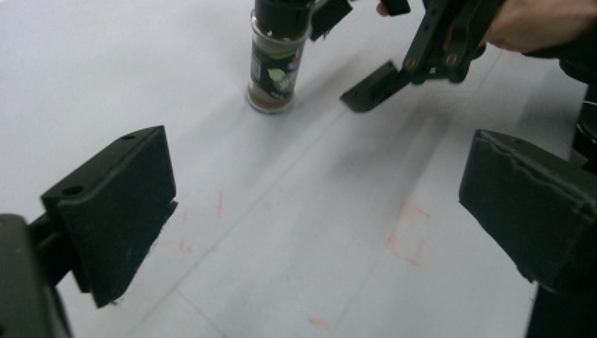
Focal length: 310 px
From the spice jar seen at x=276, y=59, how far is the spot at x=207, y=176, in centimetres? Around 9.7 cm
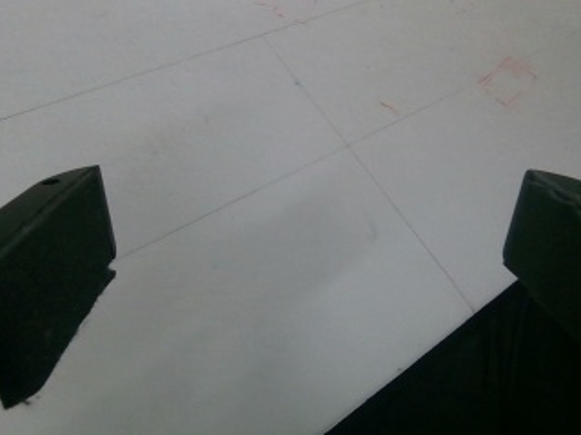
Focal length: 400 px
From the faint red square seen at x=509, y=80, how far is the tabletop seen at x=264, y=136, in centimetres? Around 17.9 cm
